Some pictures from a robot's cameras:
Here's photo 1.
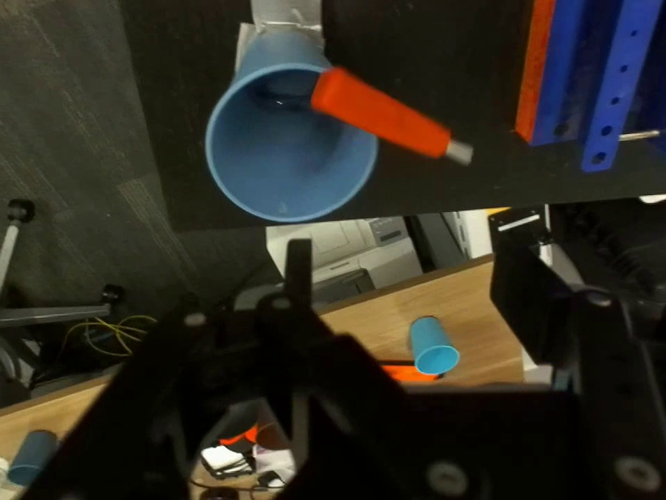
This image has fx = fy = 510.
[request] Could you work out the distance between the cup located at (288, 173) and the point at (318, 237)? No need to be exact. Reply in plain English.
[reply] approx 116 centimetres
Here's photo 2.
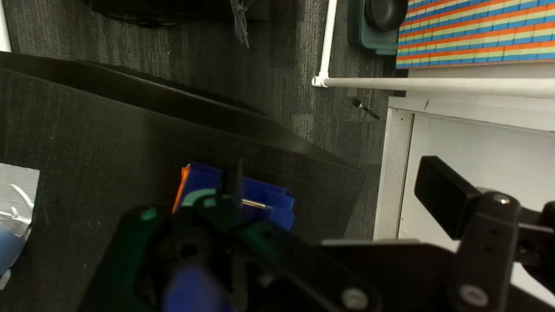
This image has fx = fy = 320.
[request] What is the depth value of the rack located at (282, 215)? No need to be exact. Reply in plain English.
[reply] Roughly 31 centimetres.
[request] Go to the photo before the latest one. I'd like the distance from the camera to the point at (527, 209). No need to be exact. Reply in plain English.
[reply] The depth is 133 centimetres.
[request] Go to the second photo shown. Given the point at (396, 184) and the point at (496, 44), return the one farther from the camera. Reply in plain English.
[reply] I think the point at (396, 184).
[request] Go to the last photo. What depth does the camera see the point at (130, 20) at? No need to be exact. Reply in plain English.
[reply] The point at (130, 20) sits about 111 centimetres away.
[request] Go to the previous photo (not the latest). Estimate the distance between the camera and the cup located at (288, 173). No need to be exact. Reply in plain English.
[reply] Approximately 33 centimetres.
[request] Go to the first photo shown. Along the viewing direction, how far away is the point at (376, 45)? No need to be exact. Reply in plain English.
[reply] The point at (376, 45) sits about 37 centimetres away.
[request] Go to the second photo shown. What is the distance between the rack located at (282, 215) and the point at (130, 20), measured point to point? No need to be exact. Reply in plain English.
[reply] Estimated: 109 centimetres.
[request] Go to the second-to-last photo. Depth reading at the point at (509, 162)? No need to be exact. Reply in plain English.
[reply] The camera is 46 centimetres from the point at (509, 162).
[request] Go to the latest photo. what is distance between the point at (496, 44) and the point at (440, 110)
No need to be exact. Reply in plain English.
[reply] Around 35 centimetres.
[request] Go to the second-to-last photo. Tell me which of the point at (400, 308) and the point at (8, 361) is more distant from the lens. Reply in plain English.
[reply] The more distant is the point at (8, 361).
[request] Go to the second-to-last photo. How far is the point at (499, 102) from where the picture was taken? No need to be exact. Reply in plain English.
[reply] Somewhere near 41 centimetres.
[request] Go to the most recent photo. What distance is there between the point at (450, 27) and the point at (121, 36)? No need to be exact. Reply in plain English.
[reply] approx 114 centimetres
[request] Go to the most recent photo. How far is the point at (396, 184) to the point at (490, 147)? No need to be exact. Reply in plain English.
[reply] About 49 centimetres, straight-line.
